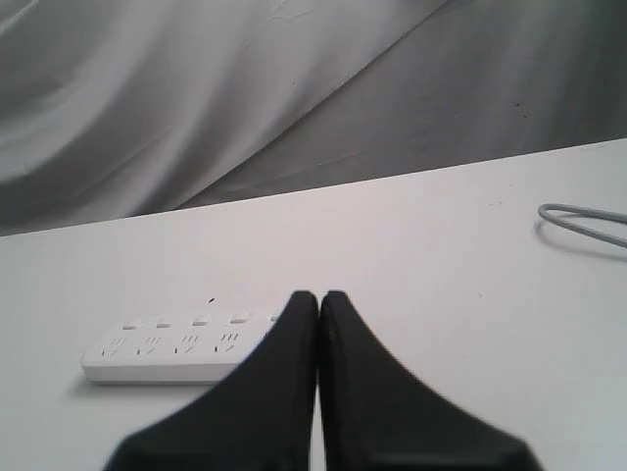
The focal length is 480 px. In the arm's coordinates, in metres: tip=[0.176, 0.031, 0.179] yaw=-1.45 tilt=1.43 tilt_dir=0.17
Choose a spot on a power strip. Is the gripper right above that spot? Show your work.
Power strip: pixel (199, 348)
Going straight down, the gripper lands: below the image
Error right in the image ≈ -0.157 m
Error up in the image ≈ 0.225 m
Image right, in the arm's axes = (cos(yaw), sin(yaw)) = (cos(-1.45), sin(-1.45)) = (0.121, -0.993)
Image up, in the arm's axes = (-sin(yaw), cos(yaw)) = (0.993, 0.121)
Move = error right × image right + error up × image up = -0.157 × (0.121, -0.993) + 0.225 × (0.993, 0.121) = (0.204, 0.183) m
Target = tip + move = (0.176, 0.031) + (0.204, 0.183) = (0.380, 0.214) m
Length of the move = √(0.204² + 0.183²) = 0.274 m
Lined up (within 0.02 m)? 0.274 ≥ 0.02, so no
